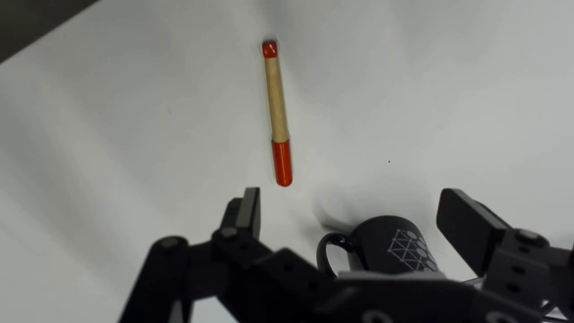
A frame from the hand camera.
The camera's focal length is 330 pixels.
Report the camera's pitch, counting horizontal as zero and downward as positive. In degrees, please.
Approximately 61°
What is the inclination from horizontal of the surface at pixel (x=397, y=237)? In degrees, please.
Approximately 88°
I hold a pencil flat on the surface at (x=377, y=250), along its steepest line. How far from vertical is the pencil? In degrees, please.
Approximately 0°
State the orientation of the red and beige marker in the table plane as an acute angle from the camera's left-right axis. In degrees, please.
Approximately 85°
